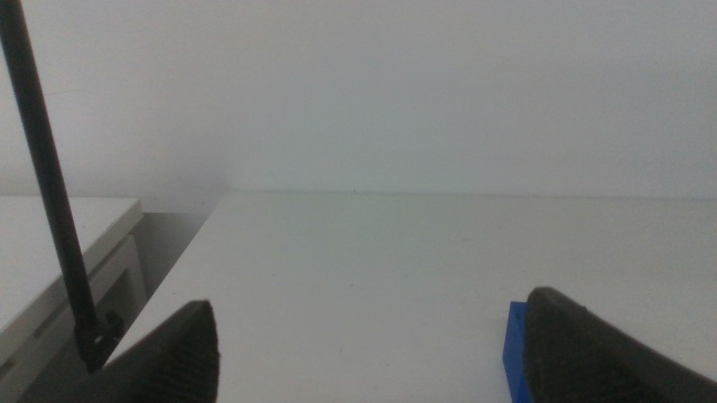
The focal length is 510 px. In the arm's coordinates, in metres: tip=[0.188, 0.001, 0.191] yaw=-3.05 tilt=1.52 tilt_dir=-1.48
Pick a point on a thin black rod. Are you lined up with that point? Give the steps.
Thin black rod: at (50, 191)
Where the gripper would land, going straight down: below the image
Offset right in the image ≈ -0.254 m
Offset up in the image ≈ 0.290 m
Image right, in the arm's axes = (cos(yaw), sin(yaw)) = (cos(-3.05), sin(-3.05)) = (-0.996, -0.091)
Image up, in the arm's axes = (-sin(yaw), cos(yaw)) = (0.091, -0.996)
Move = offset right × image right + offset up × image up = -0.254 × (-0.996, -0.091) + 0.290 × (0.091, -0.996) = (0.279, -0.266) m
Goal = tip + move = (0.188, 0.001) + (0.279, -0.266) = (0.467, -0.265) m
Distance to move = √(0.279² + (-0.266)²) = 0.385 m
Lined up (within 0.02 m)? 0.385 ≥ 0.02, so no
